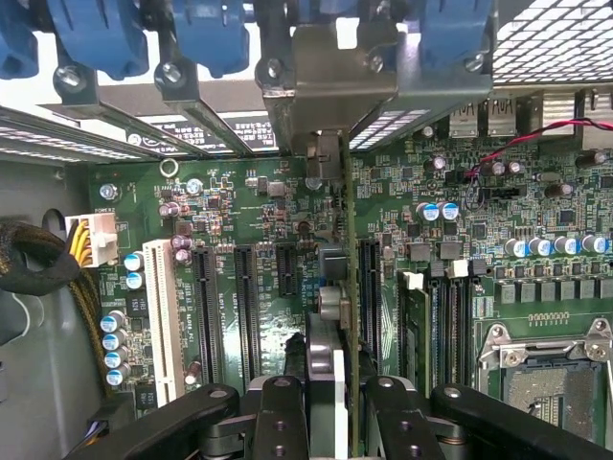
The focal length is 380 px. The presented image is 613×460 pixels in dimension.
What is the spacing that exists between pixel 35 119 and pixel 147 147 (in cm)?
5.5

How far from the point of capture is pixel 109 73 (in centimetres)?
6.9

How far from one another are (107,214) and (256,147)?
78 millimetres

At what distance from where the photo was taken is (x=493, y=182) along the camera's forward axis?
0.19m

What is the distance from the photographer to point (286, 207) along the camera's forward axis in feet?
0.61

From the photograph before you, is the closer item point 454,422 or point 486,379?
point 454,422

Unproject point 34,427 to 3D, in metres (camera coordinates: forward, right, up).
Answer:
(0.149, -0.109, -0.077)

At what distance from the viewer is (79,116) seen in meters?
0.09

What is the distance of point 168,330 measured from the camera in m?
0.18

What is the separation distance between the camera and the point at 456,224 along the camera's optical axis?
0.19 metres

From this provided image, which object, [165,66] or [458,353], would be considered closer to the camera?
[165,66]

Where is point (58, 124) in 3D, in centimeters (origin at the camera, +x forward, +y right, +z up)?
(9.7, -6.4, 2.9)

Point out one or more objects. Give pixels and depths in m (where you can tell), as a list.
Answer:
- green motherboard (478, 248): 0.191 m
- gpu (336, 278)
- CPU socket (547, 384): 0.198 m

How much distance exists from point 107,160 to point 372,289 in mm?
136

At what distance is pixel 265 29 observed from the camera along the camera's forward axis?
7.2 centimetres

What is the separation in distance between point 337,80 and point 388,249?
125mm

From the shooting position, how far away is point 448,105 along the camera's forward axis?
0.09m

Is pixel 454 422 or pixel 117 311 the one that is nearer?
pixel 454 422
